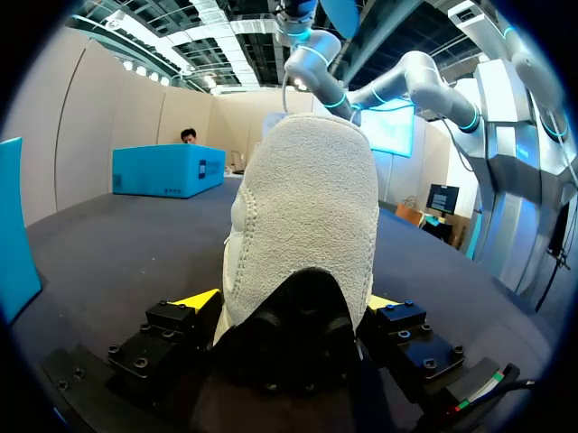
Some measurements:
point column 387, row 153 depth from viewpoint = 72.7 in
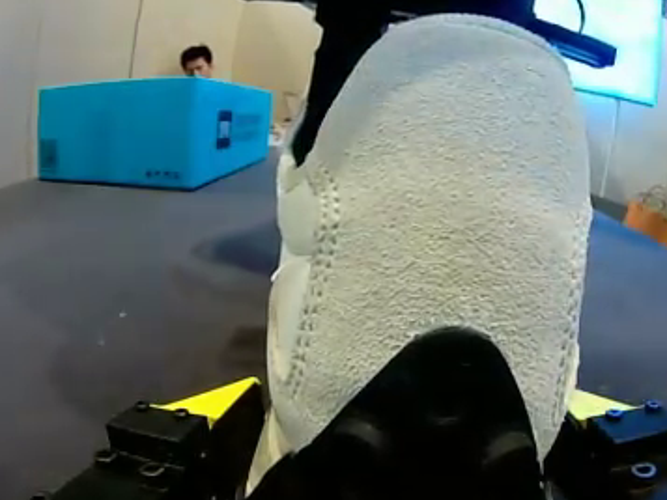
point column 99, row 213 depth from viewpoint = 14.1 in
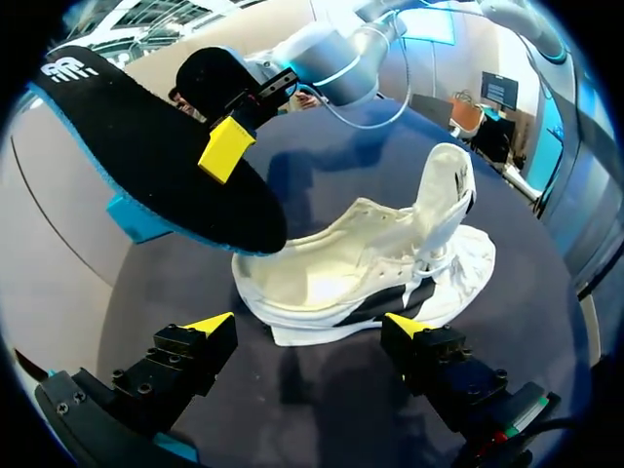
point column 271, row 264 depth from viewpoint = 7.0 in
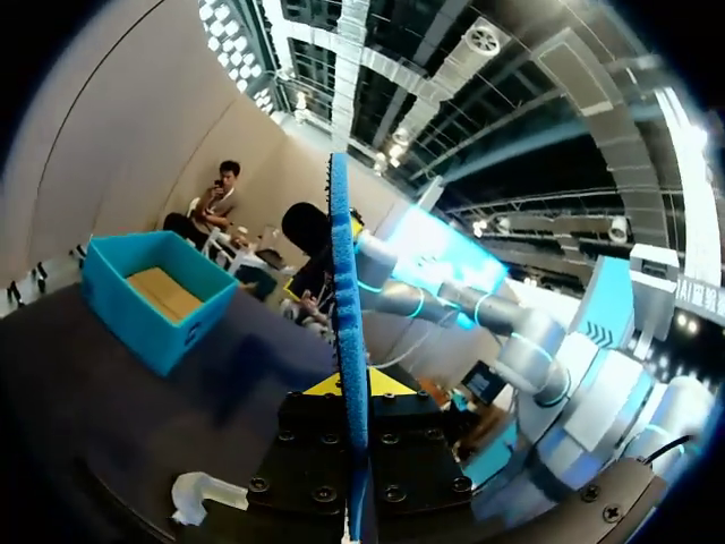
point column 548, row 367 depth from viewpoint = 14.1 in
